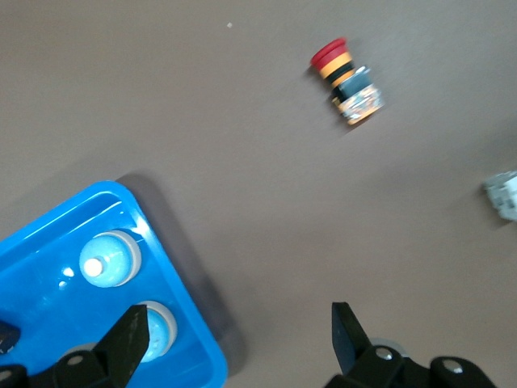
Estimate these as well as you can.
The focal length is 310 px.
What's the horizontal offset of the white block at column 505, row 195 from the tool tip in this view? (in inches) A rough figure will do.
Right 9 inches.
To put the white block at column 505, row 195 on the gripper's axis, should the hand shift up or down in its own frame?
Up.
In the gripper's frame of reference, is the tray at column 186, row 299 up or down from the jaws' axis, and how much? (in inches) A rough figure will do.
Down 3 inches.
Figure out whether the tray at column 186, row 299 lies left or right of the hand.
Left.
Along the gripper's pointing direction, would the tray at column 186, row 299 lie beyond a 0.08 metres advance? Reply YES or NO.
YES.
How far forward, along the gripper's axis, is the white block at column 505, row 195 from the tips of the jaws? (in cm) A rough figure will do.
Approximately 13 centimetres.
